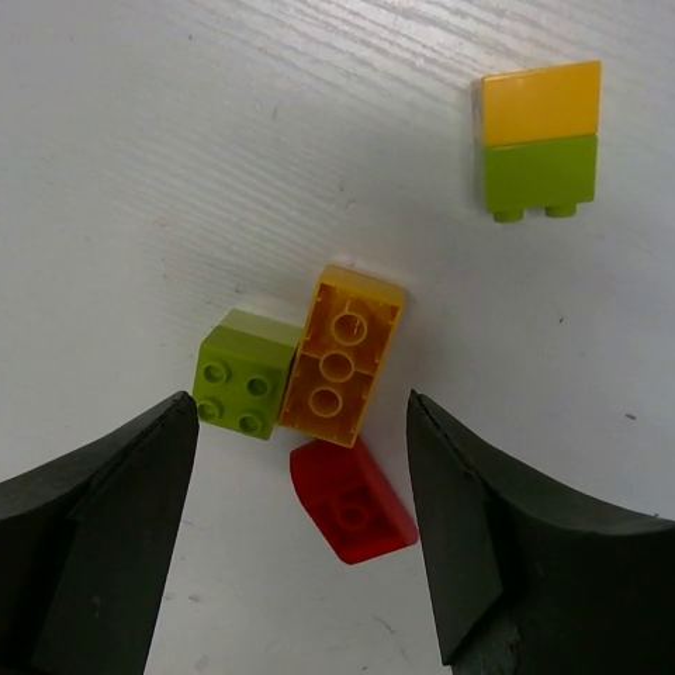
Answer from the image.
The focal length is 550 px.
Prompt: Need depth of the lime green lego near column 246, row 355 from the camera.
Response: roughly 20 centimeters

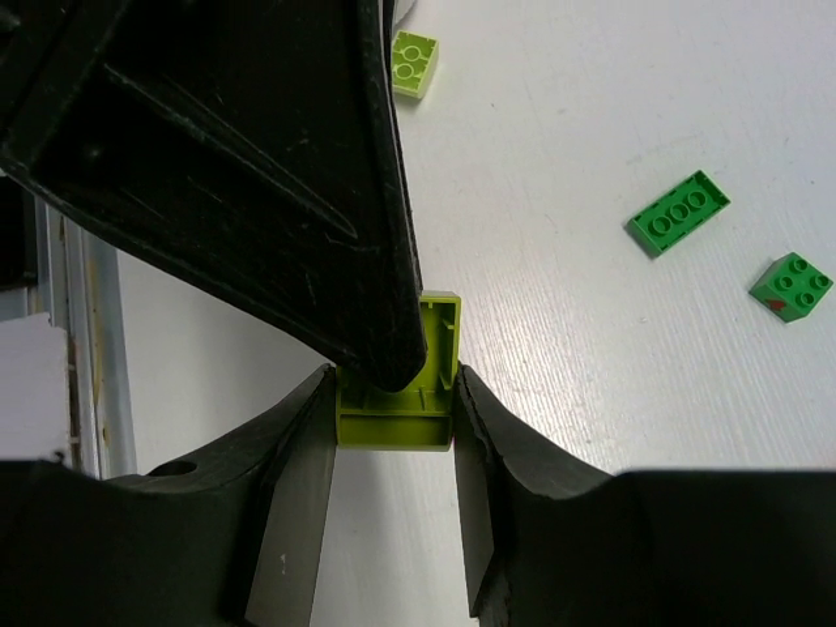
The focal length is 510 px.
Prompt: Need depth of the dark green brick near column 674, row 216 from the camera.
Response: roughly 35 centimeters

